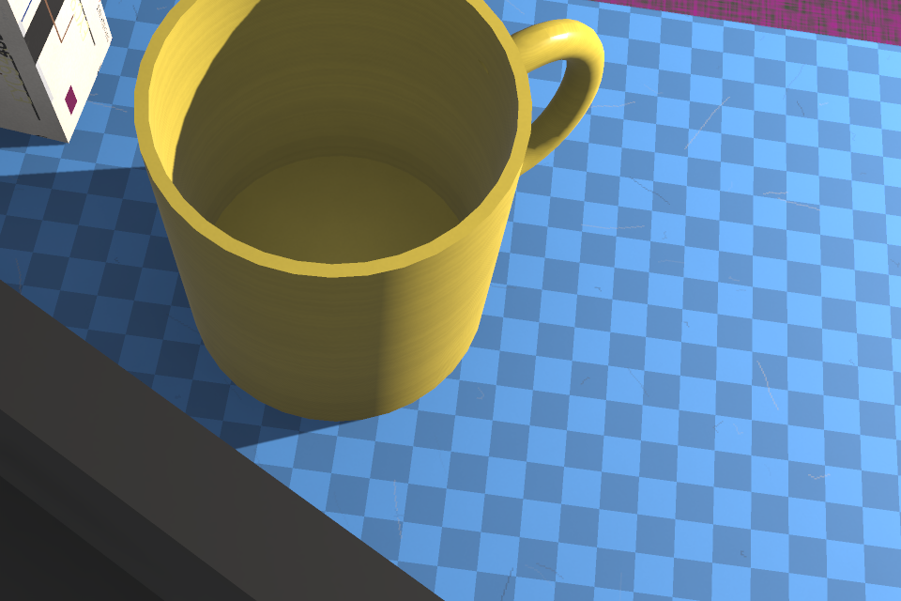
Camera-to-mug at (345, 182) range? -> 343 mm
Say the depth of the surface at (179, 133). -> 278 mm
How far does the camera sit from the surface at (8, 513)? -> 297 mm
